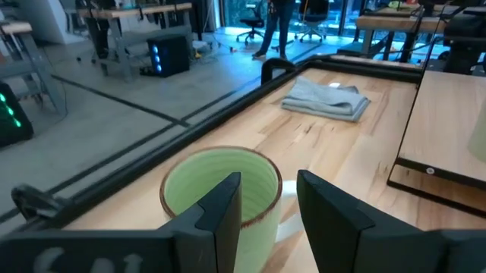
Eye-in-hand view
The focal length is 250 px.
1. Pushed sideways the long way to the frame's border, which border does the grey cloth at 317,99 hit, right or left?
left
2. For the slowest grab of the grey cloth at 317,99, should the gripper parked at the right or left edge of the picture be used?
left
